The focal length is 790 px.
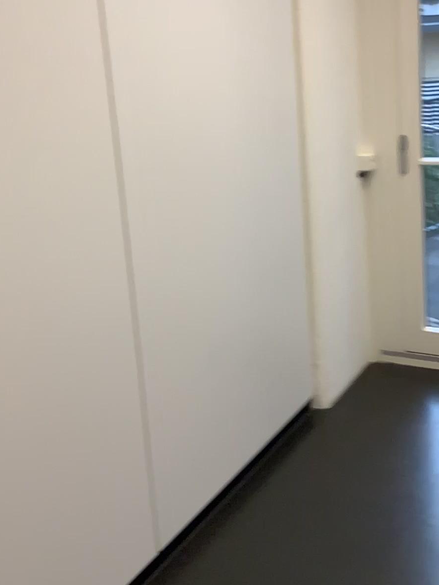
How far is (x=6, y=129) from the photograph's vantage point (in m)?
1.72

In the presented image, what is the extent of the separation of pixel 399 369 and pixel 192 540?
1470mm

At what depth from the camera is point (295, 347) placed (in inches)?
124

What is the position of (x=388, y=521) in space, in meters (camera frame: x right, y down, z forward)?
(0.53, 0.71, 2.52)

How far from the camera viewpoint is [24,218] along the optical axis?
1789 mm

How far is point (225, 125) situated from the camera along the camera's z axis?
99.5 inches

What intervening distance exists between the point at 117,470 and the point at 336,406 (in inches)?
52.9

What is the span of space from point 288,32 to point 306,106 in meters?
0.29

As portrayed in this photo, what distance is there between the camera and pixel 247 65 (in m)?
2.62

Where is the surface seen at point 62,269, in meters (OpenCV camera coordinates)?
(-0.37, -0.06, 1.92)

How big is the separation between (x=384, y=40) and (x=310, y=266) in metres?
1.05

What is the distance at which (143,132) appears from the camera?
2.16 metres

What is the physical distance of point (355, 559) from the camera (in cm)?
236

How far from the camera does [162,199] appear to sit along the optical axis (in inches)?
88.8

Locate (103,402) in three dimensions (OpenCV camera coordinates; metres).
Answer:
(-0.30, 0.29, 2.12)

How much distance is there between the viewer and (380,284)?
358 centimetres
